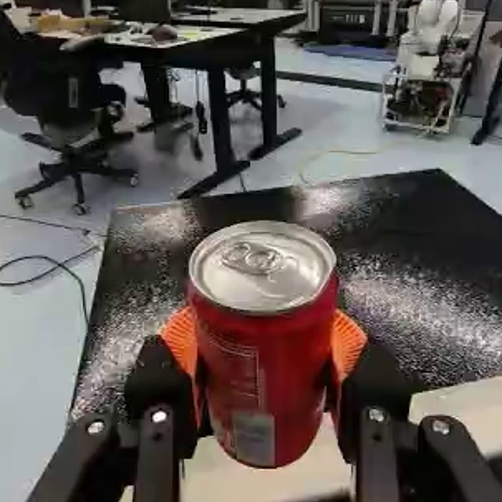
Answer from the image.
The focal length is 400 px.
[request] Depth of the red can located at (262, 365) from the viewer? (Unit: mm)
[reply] Around 145 mm
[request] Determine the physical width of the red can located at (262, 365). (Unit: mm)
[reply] Around 50 mm
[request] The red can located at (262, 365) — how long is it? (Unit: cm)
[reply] Around 11.0 cm
